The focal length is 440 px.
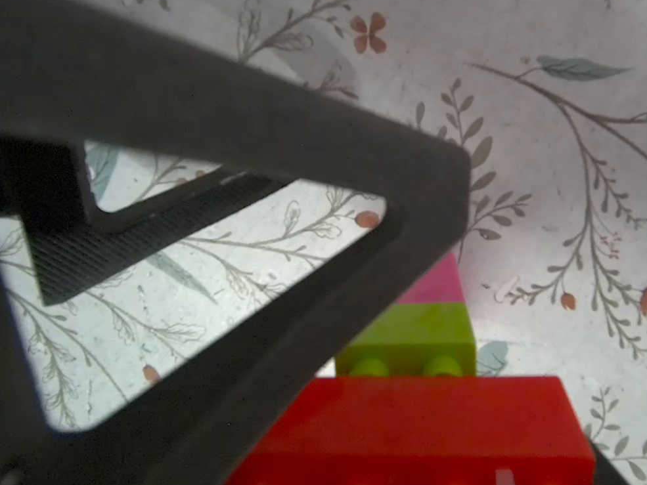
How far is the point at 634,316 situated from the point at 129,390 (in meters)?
0.19

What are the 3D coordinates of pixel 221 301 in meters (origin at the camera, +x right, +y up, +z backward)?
(-0.035, -0.019, -0.170)

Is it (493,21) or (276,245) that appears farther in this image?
(276,245)

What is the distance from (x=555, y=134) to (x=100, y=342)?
6.96 inches

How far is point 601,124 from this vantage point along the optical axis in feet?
0.41

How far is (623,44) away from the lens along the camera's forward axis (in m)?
0.12

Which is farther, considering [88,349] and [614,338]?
[88,349]

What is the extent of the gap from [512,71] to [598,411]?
121 millimetres

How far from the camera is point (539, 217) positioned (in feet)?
0.45

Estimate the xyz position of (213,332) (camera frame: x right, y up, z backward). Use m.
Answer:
(-0.038, -0.030, -0.174)

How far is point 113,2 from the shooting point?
148 millimetres

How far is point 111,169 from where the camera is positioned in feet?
0.54

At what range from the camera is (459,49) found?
129 mm

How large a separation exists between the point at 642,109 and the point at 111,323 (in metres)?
0.20

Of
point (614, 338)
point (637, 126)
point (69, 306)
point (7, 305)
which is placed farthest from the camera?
point (69, 306)

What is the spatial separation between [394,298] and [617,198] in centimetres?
11.1

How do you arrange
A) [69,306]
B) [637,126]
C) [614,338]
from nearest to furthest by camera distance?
[637,126]
[614,338]
[69,306]

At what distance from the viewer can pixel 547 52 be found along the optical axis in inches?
4.88

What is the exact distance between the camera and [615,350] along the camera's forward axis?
145 millimetres

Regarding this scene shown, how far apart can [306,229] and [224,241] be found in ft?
0.10

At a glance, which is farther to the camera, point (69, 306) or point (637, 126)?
point (69, 306)

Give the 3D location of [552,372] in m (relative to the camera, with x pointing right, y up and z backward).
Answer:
(0.084, -0.045, -0.152)

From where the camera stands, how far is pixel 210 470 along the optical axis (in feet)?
0.18
